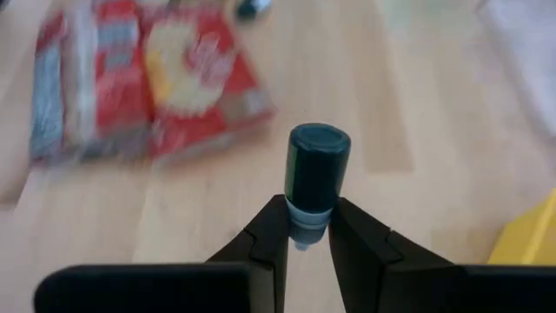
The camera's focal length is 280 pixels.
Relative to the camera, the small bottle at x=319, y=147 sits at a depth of 0.081 m.
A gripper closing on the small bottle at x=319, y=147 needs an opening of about 0.017 m.
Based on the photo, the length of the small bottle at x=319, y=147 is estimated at 0.043 m.
